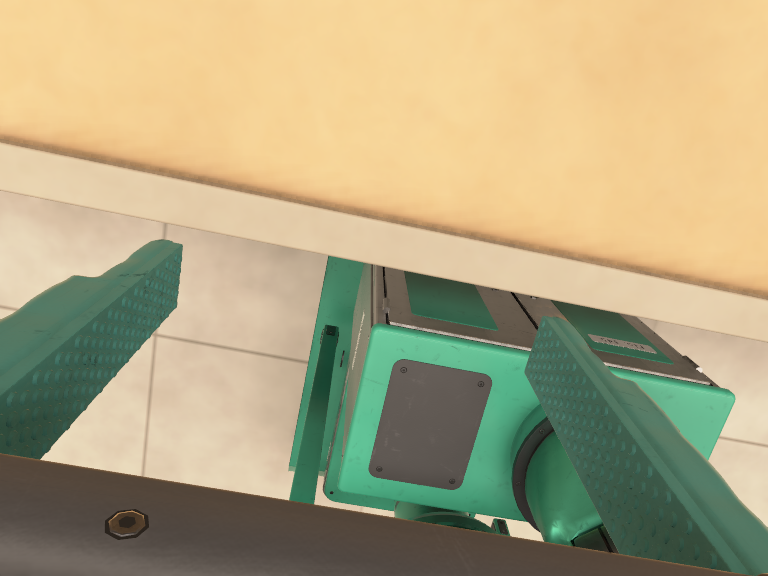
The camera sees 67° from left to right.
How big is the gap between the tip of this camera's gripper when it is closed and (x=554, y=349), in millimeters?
68

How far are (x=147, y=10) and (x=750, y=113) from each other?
52.9 centimetres

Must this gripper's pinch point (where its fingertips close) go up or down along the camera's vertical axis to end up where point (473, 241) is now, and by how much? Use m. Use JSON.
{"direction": "up", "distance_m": 0.051}

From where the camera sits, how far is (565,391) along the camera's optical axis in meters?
0.18

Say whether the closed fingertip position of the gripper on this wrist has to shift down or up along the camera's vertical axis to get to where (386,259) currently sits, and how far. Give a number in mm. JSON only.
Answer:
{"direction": "up", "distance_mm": 35}

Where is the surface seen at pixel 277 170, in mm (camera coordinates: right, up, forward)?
(-97, 107, 523)

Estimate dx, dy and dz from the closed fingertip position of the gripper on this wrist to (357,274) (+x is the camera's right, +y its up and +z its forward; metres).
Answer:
(-0.048, 0.037, 1.017)

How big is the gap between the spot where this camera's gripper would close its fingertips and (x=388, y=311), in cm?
42.4

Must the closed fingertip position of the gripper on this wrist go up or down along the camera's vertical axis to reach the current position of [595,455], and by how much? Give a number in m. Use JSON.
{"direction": "down", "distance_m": 0.036}

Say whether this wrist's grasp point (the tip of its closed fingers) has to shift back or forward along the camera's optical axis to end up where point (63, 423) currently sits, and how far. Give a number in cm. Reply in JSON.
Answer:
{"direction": "back", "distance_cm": 7.9}

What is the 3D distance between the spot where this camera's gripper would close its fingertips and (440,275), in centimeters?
33.9

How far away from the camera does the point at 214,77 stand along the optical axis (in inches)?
19.54

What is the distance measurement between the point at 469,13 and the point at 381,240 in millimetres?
206

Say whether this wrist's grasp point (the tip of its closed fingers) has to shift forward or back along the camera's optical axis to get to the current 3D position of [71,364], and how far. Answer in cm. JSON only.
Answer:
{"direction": "back", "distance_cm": 8.0}

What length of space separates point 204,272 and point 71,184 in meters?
0.88

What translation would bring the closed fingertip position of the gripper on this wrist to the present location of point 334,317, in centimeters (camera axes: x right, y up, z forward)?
(-9.9, -5.6, 104.7)

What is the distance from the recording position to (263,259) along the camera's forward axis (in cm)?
136.0

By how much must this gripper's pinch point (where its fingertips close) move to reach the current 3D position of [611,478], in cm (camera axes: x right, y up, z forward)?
(6.4, -3.9, -6.6)

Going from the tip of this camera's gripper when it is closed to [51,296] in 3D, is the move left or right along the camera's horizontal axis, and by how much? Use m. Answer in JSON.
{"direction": "left", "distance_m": 0.072}

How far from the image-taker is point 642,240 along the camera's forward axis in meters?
0.55
